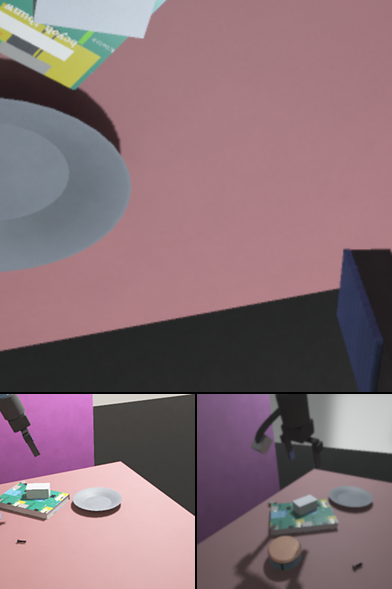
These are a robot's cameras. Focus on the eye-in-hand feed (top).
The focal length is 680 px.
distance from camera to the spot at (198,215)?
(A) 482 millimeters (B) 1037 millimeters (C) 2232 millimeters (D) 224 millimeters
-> A
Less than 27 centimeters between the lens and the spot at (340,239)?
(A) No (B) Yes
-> A
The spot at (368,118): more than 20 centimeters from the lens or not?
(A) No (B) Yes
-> B
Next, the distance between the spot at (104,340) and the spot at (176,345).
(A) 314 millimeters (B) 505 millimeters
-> A
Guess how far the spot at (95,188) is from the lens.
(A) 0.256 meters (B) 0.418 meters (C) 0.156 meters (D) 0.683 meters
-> B
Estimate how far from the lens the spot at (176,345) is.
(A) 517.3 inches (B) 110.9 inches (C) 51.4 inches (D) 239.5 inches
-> B
